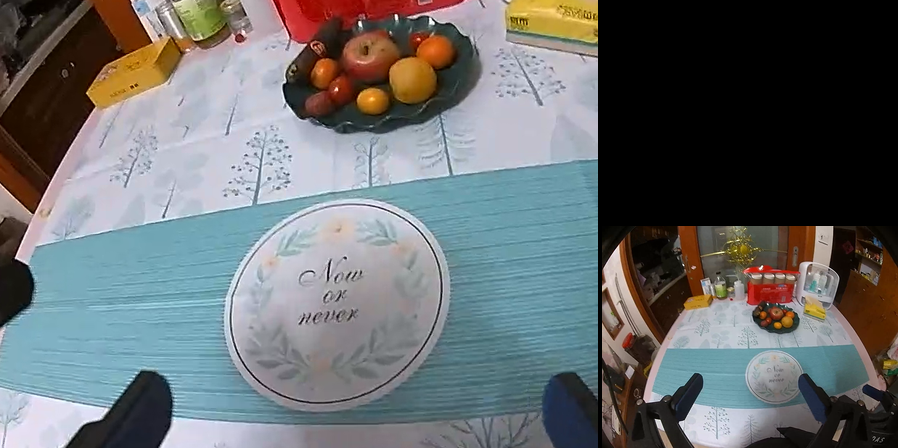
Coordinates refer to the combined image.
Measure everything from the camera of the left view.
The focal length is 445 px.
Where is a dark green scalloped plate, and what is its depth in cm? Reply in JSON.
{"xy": [462, 66], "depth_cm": 48.0}
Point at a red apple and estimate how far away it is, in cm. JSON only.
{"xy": [371, 58], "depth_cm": 47.7}
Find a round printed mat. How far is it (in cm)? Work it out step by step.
Position in the image: (336, 302)
Endpoints: (233, 361), (440, 250)
Apparent span = sqrt((440 - 233)^2 + (361 - 250)^2) = 235 px
Real span ≈ 20.4 cm
Depth = focal length * real span / apparent span = 445 * 20.4 / 235 = 38.6 cm
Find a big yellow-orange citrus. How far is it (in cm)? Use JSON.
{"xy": [413, 80], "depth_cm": 45.1}
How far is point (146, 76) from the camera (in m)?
0.697
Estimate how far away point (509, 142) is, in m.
0.423
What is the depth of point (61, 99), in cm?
139.8
